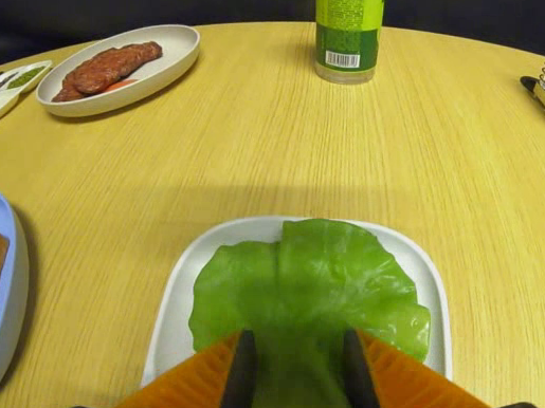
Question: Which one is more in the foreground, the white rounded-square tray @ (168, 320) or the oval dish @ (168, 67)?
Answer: The white rounded-square tray.

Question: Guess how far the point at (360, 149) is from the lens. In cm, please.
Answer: 25.5 centimetres.

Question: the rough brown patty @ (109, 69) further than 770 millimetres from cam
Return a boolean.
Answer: False

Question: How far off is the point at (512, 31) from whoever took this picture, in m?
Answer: 0.432 metres.

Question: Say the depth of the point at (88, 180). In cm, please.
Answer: 26.3 centimetres.

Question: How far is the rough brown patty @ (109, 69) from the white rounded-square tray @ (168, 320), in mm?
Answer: 335 millimetres.

